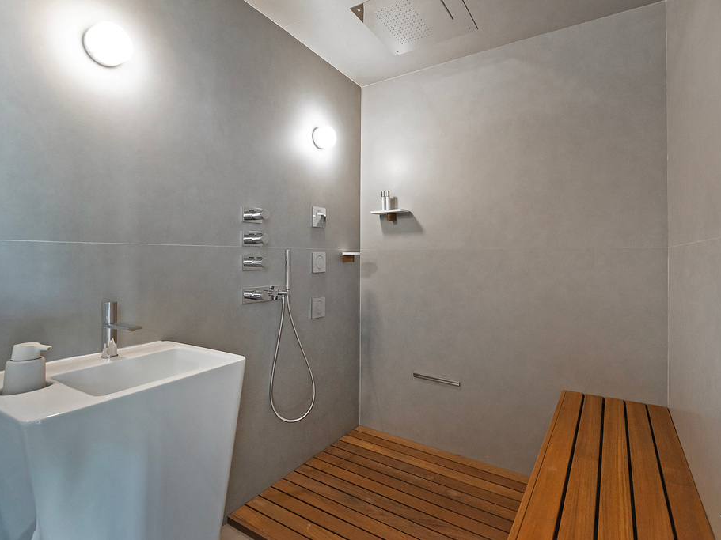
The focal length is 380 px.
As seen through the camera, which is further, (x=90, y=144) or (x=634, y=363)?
(x=634, y=363)

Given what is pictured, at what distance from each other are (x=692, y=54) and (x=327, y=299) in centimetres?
181

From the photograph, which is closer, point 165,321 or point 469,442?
point 165,321

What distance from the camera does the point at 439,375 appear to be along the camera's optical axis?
2.25 m

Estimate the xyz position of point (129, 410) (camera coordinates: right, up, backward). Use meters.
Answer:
(-0.55, -0.33, -0.89)

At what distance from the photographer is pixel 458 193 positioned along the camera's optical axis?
217 centimetres

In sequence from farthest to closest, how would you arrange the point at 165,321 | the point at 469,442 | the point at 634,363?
1. the point at 469,442
2. the point at 634,363
3. the point at 165,321

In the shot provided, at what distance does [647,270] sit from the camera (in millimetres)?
1732

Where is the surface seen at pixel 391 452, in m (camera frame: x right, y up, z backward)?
(0.18, -1.06, -2.22)

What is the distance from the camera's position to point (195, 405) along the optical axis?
41.8 inches

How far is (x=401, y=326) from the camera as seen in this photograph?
2.38 m

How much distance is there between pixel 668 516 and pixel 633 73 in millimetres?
1751

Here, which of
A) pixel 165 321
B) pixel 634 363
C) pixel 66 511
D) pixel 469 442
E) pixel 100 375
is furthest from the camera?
pixel 469 442

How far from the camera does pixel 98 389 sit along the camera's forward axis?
43.2 inches

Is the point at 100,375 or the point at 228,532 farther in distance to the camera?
the point at 228,532

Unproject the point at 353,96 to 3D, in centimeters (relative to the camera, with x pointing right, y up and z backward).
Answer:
(-5, 111, -244)

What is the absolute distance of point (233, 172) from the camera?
5.39 ft

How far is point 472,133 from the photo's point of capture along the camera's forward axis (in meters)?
2.12

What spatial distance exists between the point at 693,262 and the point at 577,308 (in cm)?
68

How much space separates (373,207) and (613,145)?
128 centimetres

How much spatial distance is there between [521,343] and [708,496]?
3.50 ft

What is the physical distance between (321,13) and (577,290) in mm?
1786

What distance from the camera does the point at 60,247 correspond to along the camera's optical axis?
1107 mm
